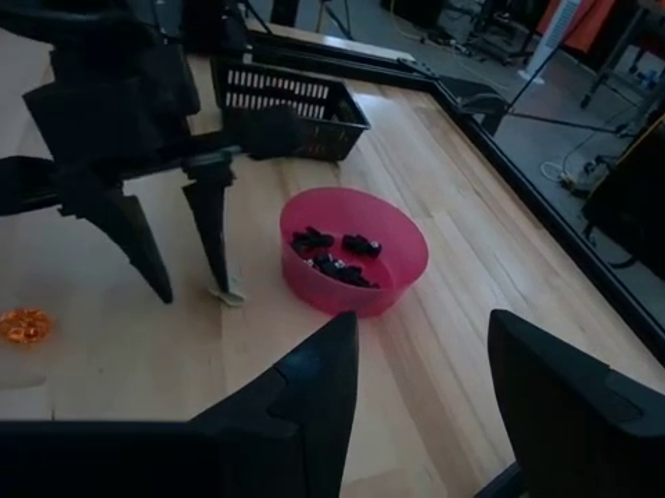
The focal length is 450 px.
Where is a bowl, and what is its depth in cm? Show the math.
Location: (402, 263)
Edges: (281, 252), (427, 252)
Span in the image = 427 − 281 = 146 px
Physical span ≈ 11.8 cm
Depth = focal length × physical span ÷ span in the image = 450 × 11.8 ÷ 146 = 36.4 cm
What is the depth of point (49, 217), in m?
0.33
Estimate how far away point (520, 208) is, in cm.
57.2
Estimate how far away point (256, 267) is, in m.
0.36
